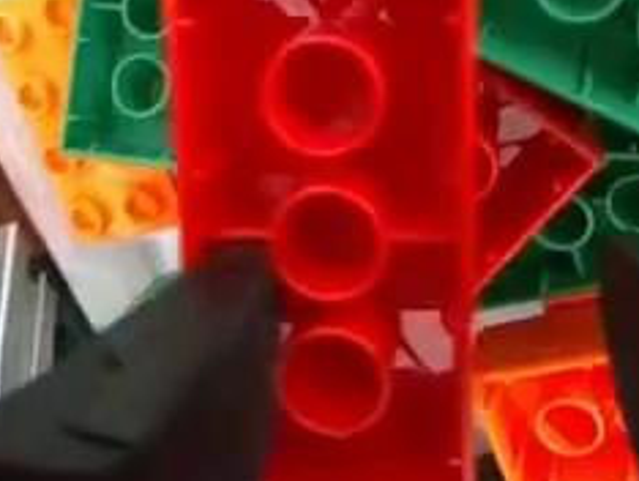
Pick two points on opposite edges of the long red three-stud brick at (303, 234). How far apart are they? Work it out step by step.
True size ~ 3.2 cm
Endpoints: (181, 237), (476, 230)
Size in pixels = sqrt((476 - 181)**2 + (237 - 230)**2) = 295 px
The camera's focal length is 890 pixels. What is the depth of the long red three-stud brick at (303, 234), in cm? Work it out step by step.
Distance = focal length * true size / size in pixels = 890 * 3.2 / 295 = 9.7 cm
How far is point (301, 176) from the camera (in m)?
0.094
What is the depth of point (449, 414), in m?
0.096
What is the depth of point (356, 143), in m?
0.090
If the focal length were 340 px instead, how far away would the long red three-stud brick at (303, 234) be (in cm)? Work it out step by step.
Distance = focal length * true size / size in pixels = 340 * 3.2 / 295 = 3.7 cm
